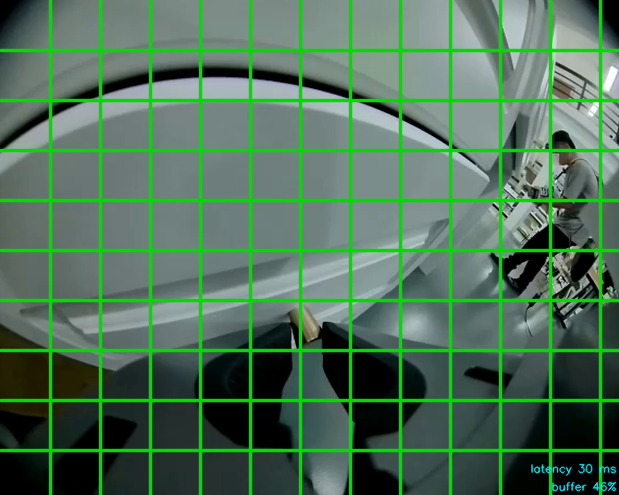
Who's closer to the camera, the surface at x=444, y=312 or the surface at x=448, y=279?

the surface at x=444, y=312

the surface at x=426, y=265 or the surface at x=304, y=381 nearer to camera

the surface at x=304, y=381

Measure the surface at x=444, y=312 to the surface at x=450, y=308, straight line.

0.071 m

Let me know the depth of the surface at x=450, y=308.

0.668 m

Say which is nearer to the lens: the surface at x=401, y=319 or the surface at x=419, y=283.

the surface at x=401, y=319

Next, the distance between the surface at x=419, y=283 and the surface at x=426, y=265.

0.102 m

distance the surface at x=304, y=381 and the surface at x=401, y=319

0.435 m

